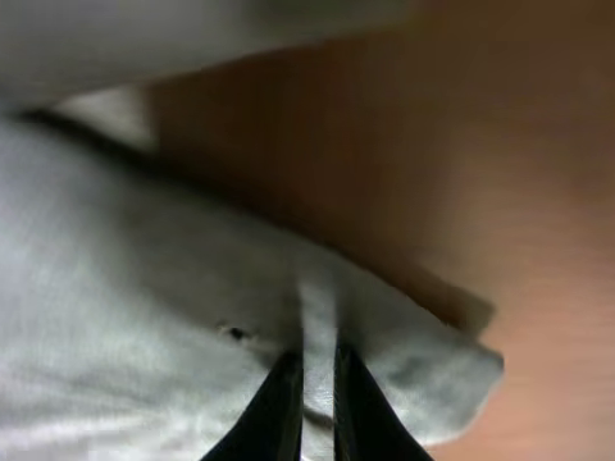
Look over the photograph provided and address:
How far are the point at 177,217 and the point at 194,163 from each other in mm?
12

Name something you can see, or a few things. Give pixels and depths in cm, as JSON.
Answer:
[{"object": "grey cloth", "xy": [106, 295], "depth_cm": 8.9}]

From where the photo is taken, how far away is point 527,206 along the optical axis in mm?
87

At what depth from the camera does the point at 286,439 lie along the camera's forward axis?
6.3 centimetres

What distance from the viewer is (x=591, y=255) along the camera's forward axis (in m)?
0.093

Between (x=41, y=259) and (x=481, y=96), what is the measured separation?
0.092m

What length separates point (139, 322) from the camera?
9.2 centimetres

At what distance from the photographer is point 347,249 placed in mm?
86

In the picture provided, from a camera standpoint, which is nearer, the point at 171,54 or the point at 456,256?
the point at 171,54

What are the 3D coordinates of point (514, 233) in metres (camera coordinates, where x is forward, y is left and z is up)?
(0.089, -0.045, -0.001)

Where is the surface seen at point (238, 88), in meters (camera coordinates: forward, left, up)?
(0.071, 0.012, 0.024)

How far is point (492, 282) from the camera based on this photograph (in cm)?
9.4

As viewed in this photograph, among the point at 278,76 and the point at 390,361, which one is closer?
the point at 278,76

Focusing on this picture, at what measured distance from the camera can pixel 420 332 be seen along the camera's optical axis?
94 millimetres

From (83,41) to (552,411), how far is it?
0.142 m

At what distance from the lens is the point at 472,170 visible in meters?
0.082
